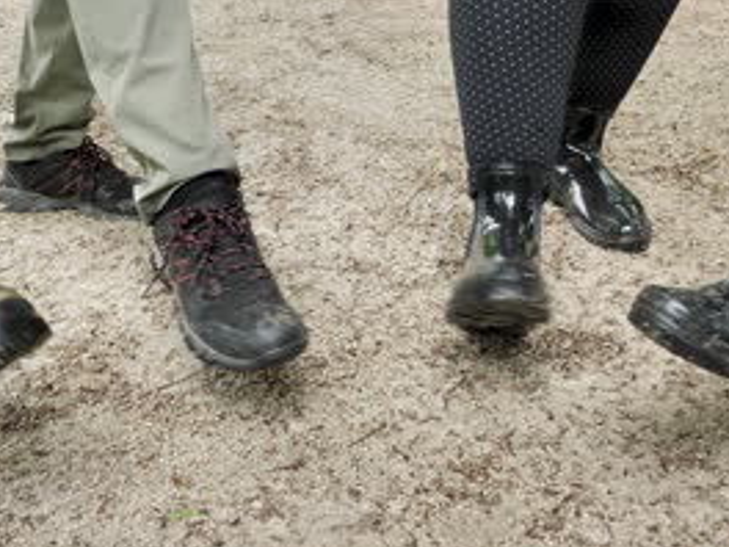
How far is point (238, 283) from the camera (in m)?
1.131
